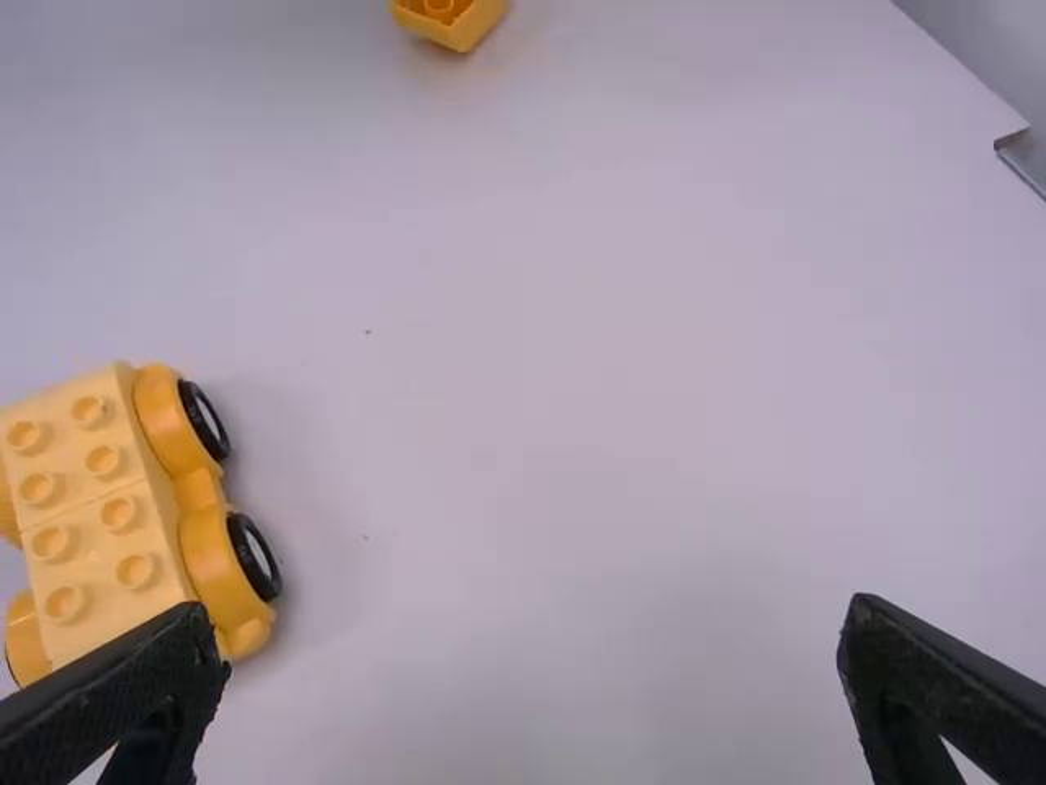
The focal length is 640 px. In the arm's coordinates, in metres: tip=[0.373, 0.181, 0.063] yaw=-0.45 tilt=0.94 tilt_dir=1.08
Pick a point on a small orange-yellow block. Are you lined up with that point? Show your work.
Small orange-yellow block: pixel (451, 23)
Spot straight below the gripper: (508, 684)
Offset right in the image ≈ -0.029 m
Offset up in the image ≈ 0.268 m
Image right, in the arm's axes = (cos(yaw), sin(yaw)) = (cos(-0.45), sin(-0.45)) = (0.900, -0.435)
Image up, in the arm's axes = (-sin(yaw), cos(yaw)) = (0.435, 0.900)
Move = offset right × image right + offset up × image up = -0.029 × (0.900, -0.435) + 0.268 × (0.435, 0.900) = (0.090, 0.254) m
New position = tip + move = (0.373, 0.181) + (0.090, 0.254) = (0.463, 0.435) m
Length of the move = √(0.090² + 0.254²) = 0.269 m
Lined up (within 0.02 m)? 0.269 ≥ 0.02, so no
